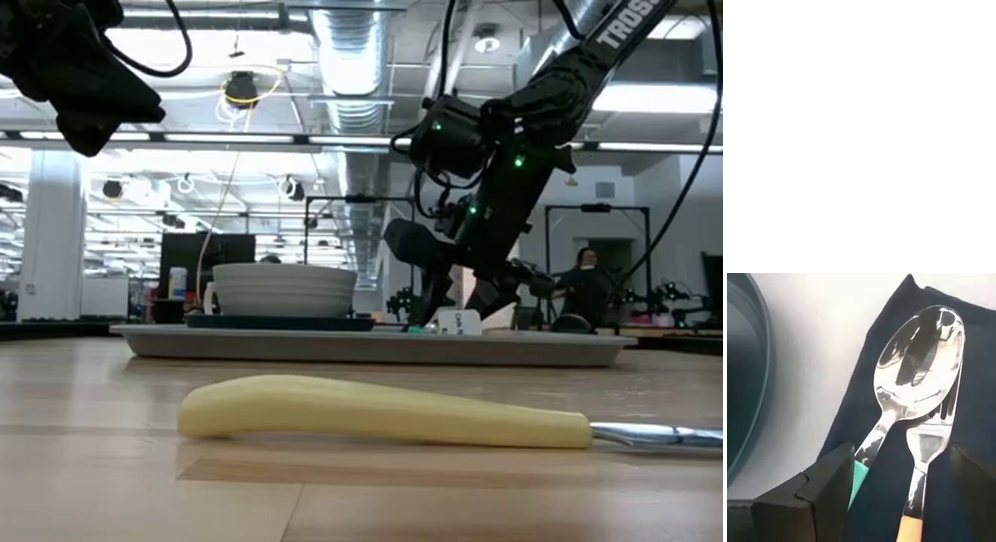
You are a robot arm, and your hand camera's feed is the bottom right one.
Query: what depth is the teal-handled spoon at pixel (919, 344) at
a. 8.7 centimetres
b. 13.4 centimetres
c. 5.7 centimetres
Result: b
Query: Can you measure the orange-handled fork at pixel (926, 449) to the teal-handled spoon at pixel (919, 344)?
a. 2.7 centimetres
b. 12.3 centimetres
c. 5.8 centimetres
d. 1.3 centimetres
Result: c
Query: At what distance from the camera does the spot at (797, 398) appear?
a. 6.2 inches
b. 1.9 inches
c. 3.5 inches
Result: a
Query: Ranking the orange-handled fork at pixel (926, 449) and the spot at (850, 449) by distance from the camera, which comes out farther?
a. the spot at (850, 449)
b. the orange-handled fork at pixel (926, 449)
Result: b
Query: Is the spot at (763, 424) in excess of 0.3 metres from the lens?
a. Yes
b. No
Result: b
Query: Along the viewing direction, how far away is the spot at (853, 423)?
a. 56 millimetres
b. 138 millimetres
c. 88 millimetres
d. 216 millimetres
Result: b
